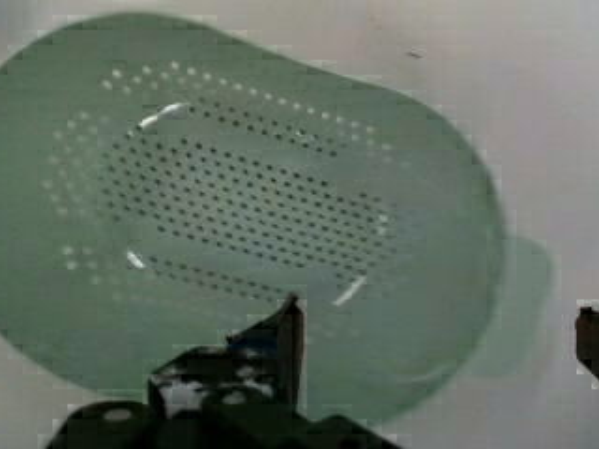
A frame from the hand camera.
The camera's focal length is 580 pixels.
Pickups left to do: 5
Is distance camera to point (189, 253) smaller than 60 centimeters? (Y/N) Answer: Y
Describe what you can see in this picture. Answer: A pale green, oval plastic object with rows of small holes in its base sits on a whitish surface. Dark gripper parts show at the bottom and at the right edge. The image is a little blurry and blocky.
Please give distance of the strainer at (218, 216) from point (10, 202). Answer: 10.1 centimeters
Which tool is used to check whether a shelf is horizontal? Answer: A spirit level
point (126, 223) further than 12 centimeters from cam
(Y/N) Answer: Y
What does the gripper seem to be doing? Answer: It seems to be positioned over the green item, perhaps to pick it up or put something in it, but a single photo can't confirm which.
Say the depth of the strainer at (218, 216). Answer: 28.8 centimeters
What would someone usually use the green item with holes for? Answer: It is normally used to drain water from food or to rinse it.
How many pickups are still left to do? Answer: There are 5 pickups left to do.
